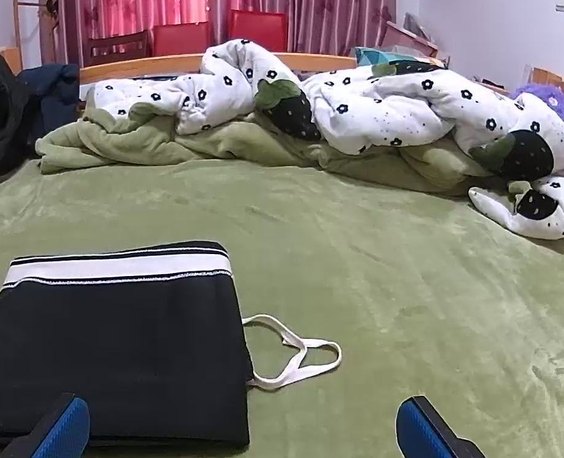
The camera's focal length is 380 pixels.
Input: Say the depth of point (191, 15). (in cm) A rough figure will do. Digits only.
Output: 215
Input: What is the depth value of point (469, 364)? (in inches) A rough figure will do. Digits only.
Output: 15
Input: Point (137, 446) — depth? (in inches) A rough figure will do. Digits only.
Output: 11
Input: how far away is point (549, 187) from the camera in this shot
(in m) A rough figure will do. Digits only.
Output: 0.69
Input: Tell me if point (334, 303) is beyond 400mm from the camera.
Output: Yep
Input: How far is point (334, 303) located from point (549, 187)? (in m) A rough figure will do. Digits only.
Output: 0.62
